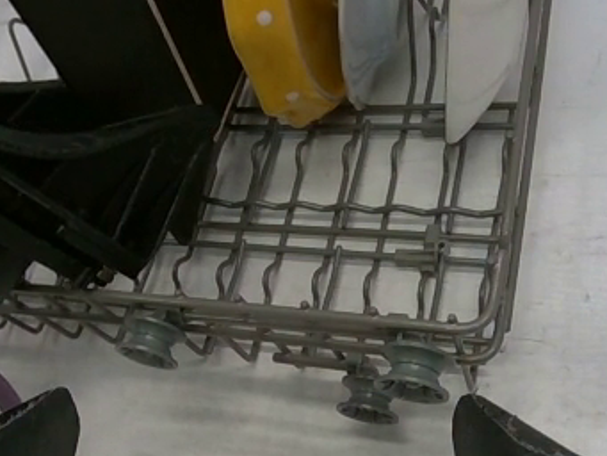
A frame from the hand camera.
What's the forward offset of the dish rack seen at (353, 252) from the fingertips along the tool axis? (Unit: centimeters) 19.7 cm
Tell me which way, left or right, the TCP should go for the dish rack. right
